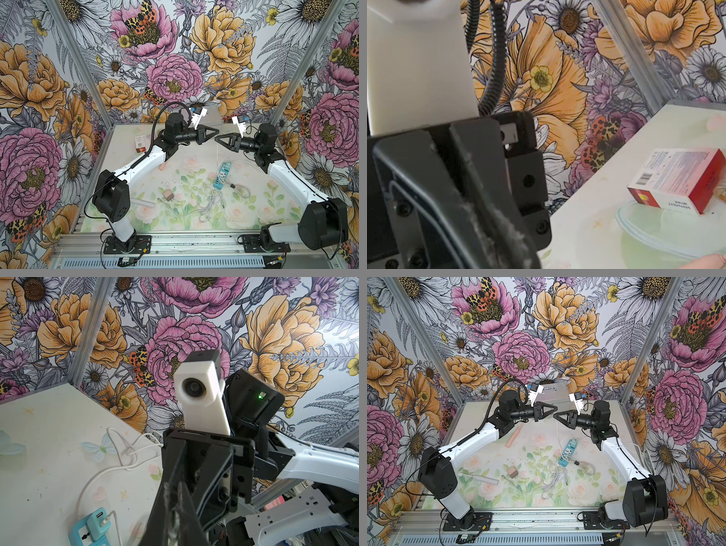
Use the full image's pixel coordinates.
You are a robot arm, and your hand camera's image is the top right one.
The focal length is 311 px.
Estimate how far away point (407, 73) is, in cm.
13.1
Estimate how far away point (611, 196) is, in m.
0.683
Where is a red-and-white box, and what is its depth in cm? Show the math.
Pixel: (677, 179)
Edge pixels: (670, 208), (680, 148)
Size in pixels = √((680 - 670)² + (208 - 148)²) = 61 px
True size ≈ 10.6 cm
Distance = focal length × true size / size in pixels = 311 × 10.6 / 61 = 54.0 cm
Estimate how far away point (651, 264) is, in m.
0.499
